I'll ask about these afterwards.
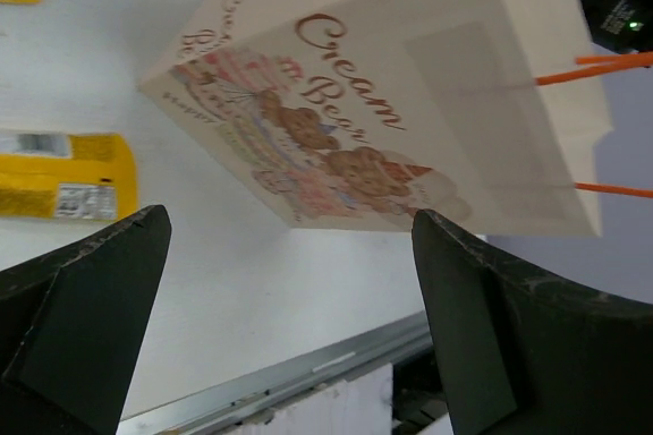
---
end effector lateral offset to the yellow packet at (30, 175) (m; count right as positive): -0.159
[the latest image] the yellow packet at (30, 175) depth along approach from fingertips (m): 0.080
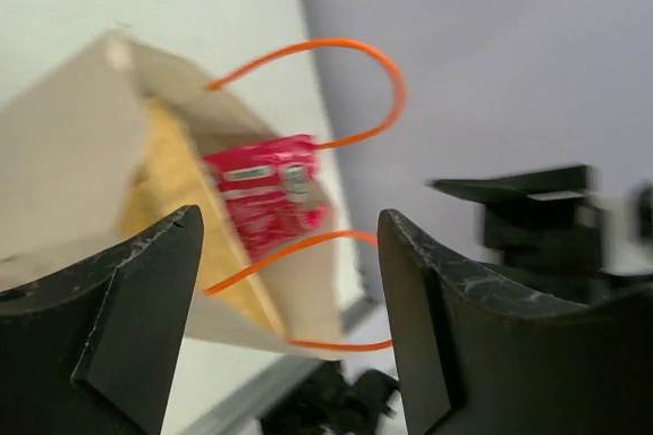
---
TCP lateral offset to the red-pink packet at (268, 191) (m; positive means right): -0.021
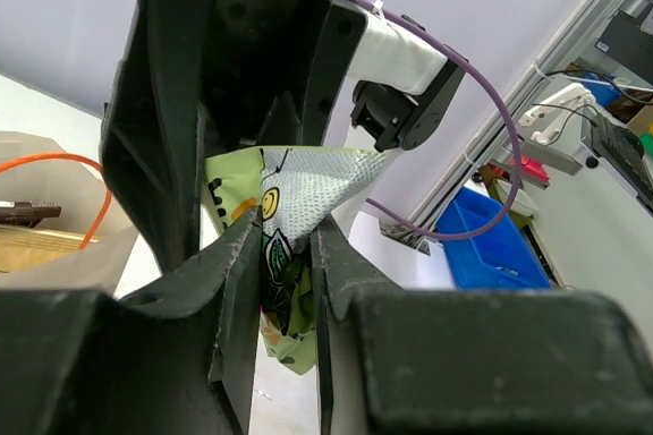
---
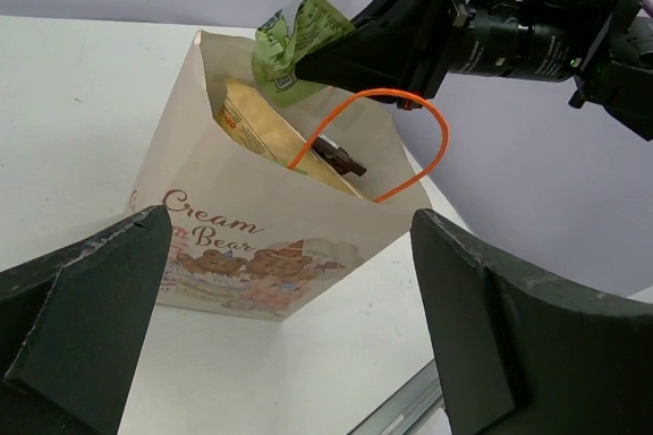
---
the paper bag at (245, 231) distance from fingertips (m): 0.235
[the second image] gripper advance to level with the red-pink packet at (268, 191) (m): 0.102
